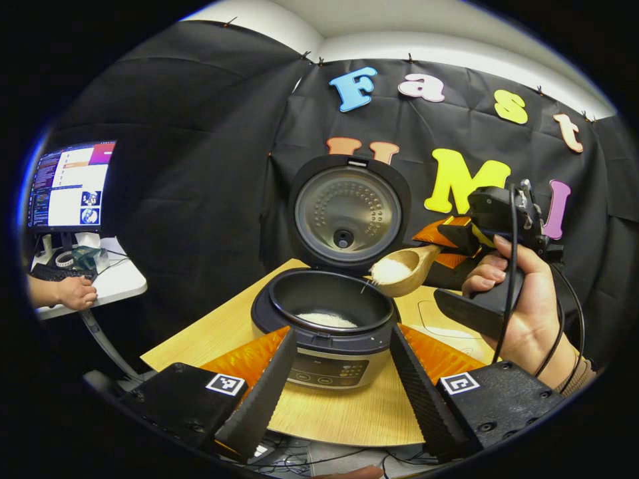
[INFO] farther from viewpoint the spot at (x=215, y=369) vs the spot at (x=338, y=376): the spot at (x=338, y=376)
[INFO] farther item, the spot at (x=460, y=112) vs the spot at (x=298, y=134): the spot at (x=298, y=134)
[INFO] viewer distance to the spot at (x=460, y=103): 0.564 meters
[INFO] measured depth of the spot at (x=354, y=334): 0.214 meters
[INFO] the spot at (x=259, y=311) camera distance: 0.240 meters
